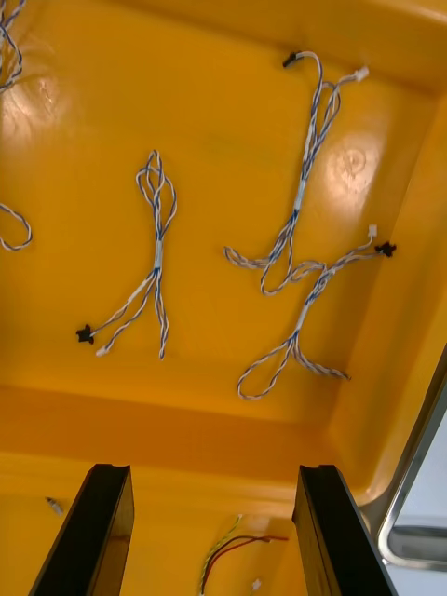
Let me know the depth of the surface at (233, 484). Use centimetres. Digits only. 24.4
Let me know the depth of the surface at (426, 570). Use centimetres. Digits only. 34.6
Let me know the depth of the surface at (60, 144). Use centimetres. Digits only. 23.4
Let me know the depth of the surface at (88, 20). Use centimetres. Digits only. 21.7
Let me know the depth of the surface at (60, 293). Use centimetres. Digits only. 26.2
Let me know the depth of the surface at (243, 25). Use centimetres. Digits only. 21.9
